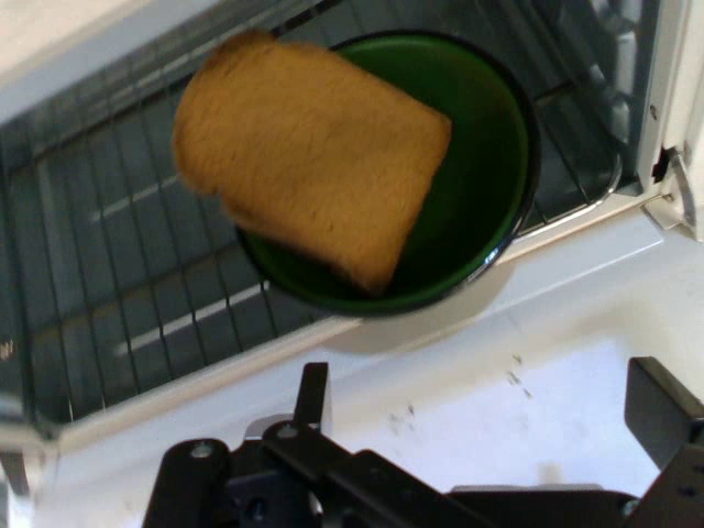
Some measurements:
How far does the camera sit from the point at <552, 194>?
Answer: 15.3in
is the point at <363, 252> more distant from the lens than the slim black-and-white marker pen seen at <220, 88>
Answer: I can't answer that: there isn't a slim black-and-white marker pen in the photo.
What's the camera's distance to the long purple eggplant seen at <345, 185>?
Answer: There isn't a long purple eggplant in this view.
